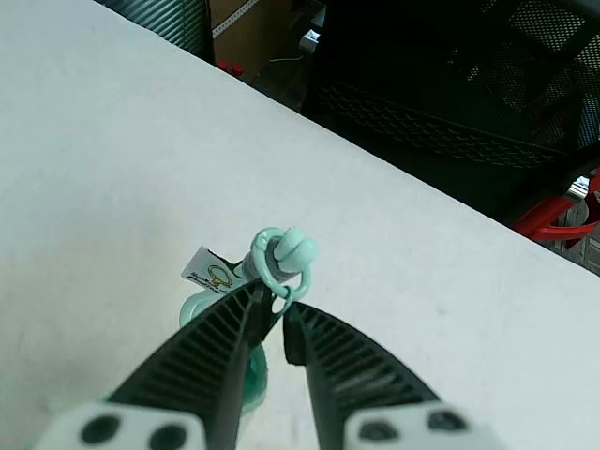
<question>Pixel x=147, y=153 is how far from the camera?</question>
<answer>Pixel x=147, y=153 sits about 363 mm away.</answer>
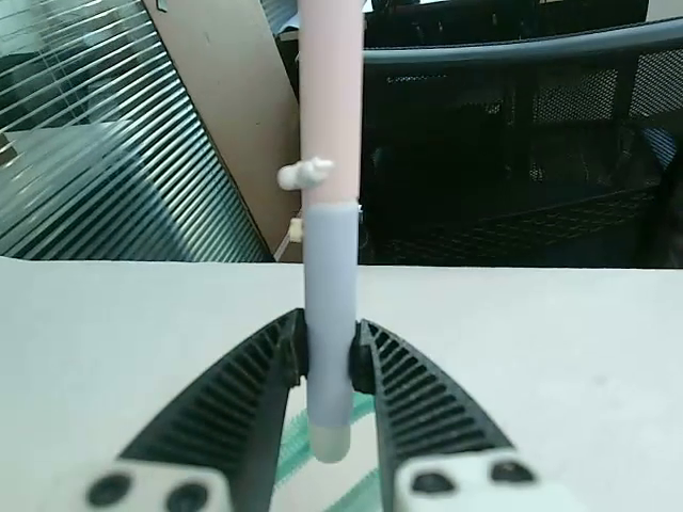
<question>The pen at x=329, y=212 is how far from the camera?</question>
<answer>The pen at x=329, y=212 sits about 115 mm away.</answer>
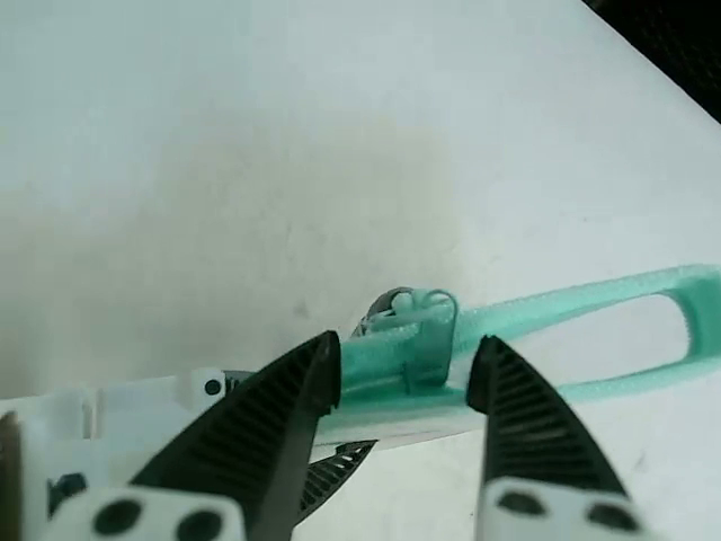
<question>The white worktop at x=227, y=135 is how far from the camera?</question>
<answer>The white worktop at x=227, y=135 sits about 334 mm away.</answer>
